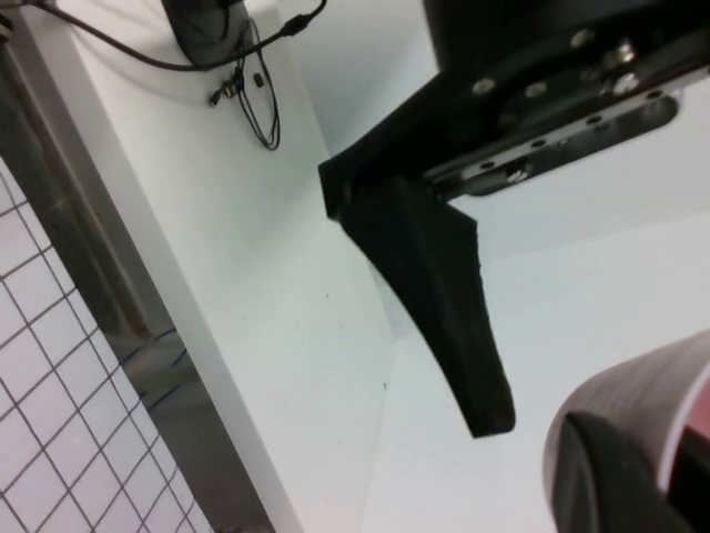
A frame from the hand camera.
What depth would a depth sensor at the camera report for the surface at [164, 492]? A rough figure will do. Answer: The surface at [164, 492] has a depth from the camera of 587 millimetres.
Report the depth value at the surface at [529, 229]. A rough figure will do. Answer: The distance between the lens and the surface at [529, 229] is 1094 millimetres.
The surface at [93, 469] and the surface at [698, 455]: which of them is farther from the lens? Answer: Between the surface at [93, 469] and the surface at [698, 455], the object deeper in the scene is the surface at [93, 469].
Find the depth of the surface at [36, 279]. A rough figure will do. Answer: Along the camera's viewing axis, the surface at [36, 279] is 502 millimetres out.
Please tell me the depth of the surface at [568, 218] as seen from the camera. A rough figure will do. Answer: The surface at [568, 218] lies at roughly 1070 millimetres from the camera.
What's the depth of the surface at [632, 504] in this frame? A rough figure will do. Answer: Relative to the camera, the surface at [632, 504] sits at a depth of 84 millimetres.
How far off is the surface at [529, 229] from the surface at [36, 279]? A rough figure will do. Answer: The segment joining the surface at [36, 279] and the surface at [529, 229] has a length of 797 millimetres.
